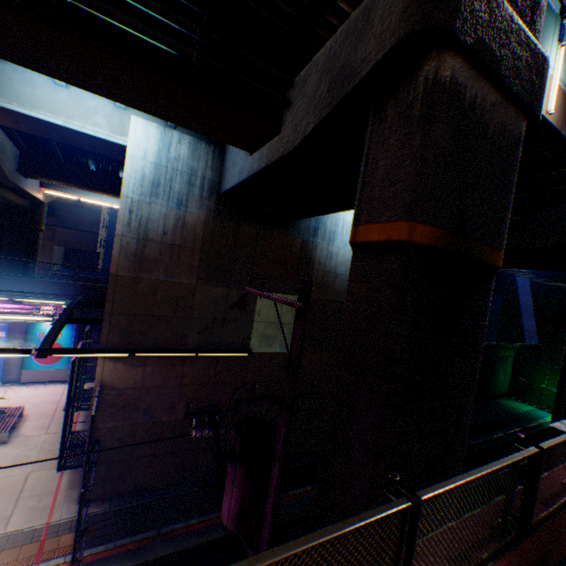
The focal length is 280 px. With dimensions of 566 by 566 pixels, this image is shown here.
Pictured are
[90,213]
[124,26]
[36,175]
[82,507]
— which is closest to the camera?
[124,26]

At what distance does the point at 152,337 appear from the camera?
11.7m

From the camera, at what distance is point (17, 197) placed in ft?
72.3

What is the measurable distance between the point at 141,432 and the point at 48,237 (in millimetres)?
35216

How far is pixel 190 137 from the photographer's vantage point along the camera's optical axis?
38.2 feet

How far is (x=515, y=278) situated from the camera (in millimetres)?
41469

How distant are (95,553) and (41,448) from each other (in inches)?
272

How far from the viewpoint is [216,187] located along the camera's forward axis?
12.4 m

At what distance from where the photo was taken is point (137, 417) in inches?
461

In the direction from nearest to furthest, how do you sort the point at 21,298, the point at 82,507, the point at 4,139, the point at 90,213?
1. the point at 82,507
2. the point at 21,298
3. the point at 4,139
4. the point at 90,213

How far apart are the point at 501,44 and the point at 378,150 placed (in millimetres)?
2765

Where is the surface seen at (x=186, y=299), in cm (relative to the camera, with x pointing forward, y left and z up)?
(1220, 417, -71)

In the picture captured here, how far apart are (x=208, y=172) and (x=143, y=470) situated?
13.0m

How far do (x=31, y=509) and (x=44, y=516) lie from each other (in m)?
0.68

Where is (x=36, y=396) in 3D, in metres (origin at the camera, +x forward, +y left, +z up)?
(17.94, 15.61, -7.20)

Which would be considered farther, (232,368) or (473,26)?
(232,368)

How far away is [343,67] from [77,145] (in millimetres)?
11156

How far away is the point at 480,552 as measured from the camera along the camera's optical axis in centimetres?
338

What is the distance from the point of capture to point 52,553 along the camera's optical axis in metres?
9.12

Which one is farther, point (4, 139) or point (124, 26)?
point (4, 139)

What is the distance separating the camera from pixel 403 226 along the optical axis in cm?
464

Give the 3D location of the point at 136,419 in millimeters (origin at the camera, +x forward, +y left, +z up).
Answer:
(11695, 6049, -5647)
